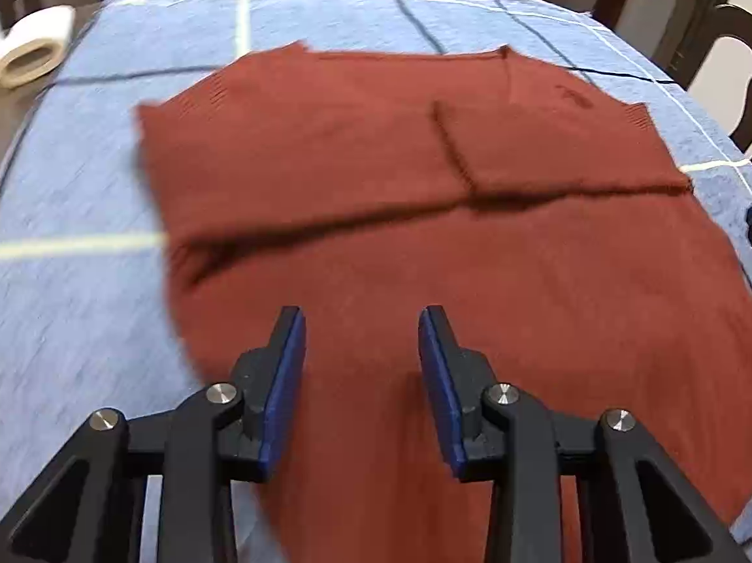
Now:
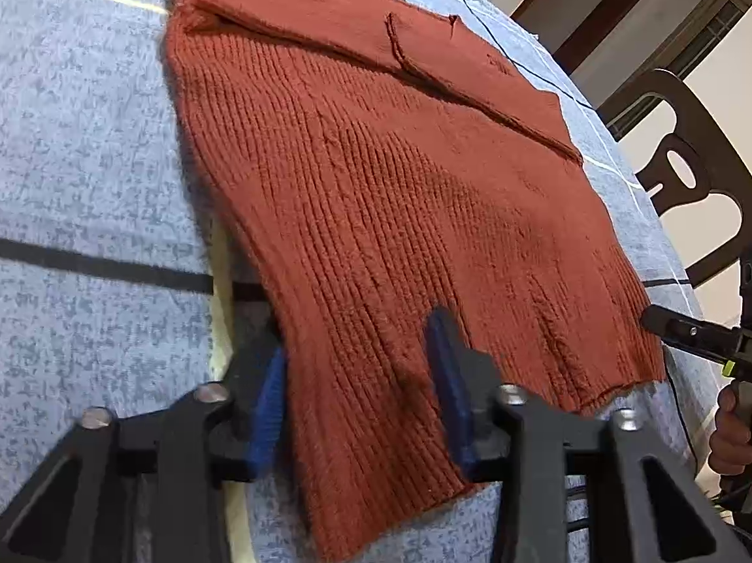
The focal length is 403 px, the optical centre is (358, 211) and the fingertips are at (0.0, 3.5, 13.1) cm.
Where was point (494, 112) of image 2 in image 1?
[589, 189]
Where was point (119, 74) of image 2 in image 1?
[133, 382]
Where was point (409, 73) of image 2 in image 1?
[481, 198]
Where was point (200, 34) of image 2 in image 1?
[204, 282]
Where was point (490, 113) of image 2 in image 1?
[586, 193]
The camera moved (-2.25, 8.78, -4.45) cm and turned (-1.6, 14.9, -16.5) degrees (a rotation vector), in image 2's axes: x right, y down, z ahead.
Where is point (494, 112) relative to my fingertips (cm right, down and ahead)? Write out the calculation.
In image 1: (589, 189)
Lens distortion: too large to triangulate
Depth ~ 28.5 cm
Right of the camera ~ 10.2 cm
Down from the camera ~ -7.4 cm
Offset = (right, down, depth) - fingertips = (10.2, -7.4, 28.5) - (0.0, 3.5, 13.1) = (10.2, -10.9, 15.4) cm
Would the fingertips close on that exact spot? no
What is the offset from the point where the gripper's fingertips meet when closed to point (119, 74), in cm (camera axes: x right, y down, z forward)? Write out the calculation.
In image 1: (133, 382)
Lens distortion: too large to triangulate
Depth ~ 14.3 cm
Right of the camera ~ -10.3 cm
Down from the camera ~ -5.8 cm
Offset = (right, down, depth) - fingertips = (-10.3, -5.8, 14.3) - (0.0, 3.5, 13.1) = (-10.3, -9.3, 1.2) cm
Would the fingertips close on that exact spot? no
